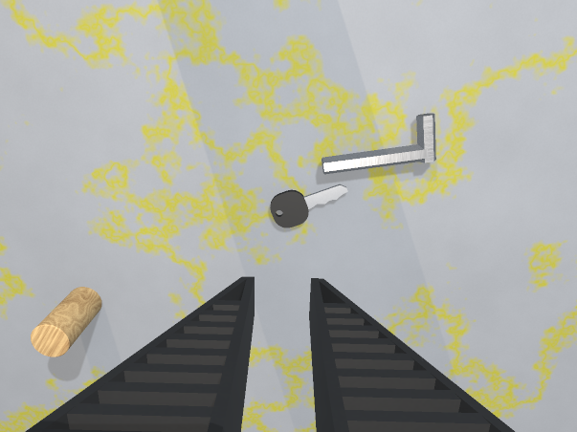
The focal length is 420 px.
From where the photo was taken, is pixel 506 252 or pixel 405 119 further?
pixel 506 252

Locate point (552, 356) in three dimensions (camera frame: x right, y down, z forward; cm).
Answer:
(16.7, 8.9, 26.8)

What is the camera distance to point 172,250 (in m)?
0.25

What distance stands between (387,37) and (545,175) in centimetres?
11.4

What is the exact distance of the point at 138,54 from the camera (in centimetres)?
21.2

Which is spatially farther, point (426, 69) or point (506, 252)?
point (506, 252)

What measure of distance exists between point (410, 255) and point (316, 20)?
0.14m

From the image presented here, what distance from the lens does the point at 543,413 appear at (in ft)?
0.93

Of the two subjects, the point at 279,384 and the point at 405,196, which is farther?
the point at 279,384

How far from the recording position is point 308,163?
0.753 ft

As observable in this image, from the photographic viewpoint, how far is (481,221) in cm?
23.9

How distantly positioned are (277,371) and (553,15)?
0.819 ft

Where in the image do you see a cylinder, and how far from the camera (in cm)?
[66, 322], 22.6 cm

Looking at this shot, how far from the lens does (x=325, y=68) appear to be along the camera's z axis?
0.21 m

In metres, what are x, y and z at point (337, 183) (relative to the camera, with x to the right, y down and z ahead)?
(0.027, -0.018, 0.233)

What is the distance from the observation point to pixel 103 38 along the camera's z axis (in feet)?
0.69

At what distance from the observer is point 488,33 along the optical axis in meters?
0.21

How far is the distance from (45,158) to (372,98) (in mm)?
179

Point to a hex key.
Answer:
(389,155)
